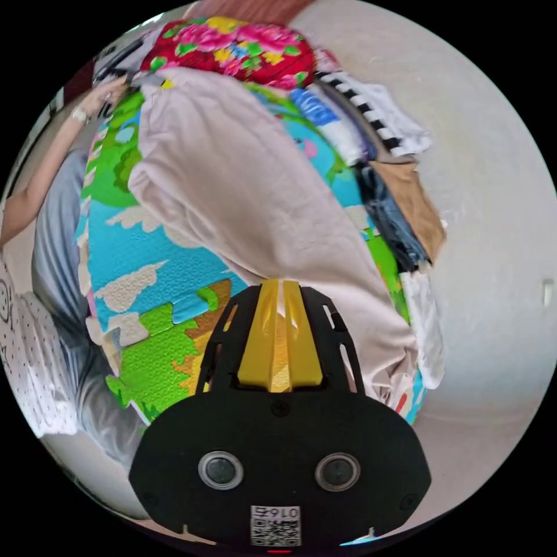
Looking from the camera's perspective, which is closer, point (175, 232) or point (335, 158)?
point (175, 232)

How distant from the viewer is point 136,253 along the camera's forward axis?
186 millimetres

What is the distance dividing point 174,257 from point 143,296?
2.89 inches

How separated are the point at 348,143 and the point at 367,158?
0.09m

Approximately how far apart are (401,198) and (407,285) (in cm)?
31.3

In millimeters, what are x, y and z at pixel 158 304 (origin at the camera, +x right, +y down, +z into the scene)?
(-173, 30, 191)

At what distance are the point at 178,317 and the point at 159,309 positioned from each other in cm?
2.9

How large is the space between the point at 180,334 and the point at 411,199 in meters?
0.77

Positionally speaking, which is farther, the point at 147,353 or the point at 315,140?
the point at 315,140

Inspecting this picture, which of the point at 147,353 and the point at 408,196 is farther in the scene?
the point at 408,196

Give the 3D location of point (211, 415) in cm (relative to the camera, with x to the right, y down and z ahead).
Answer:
(-2.3, 4.4, 4.1)

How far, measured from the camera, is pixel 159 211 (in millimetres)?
206

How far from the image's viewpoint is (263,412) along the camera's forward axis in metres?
0.04

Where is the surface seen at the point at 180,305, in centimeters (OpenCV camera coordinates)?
(-14.3, 3.1, 20.6)

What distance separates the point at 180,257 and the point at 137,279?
0.07m

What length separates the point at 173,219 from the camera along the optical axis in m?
0.22

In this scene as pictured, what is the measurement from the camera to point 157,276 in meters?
0.20

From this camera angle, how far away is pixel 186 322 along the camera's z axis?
20.6cm

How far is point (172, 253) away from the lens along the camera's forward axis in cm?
21.2

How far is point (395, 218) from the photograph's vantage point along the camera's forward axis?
42.8 cm

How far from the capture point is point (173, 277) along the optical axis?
0.682 feet
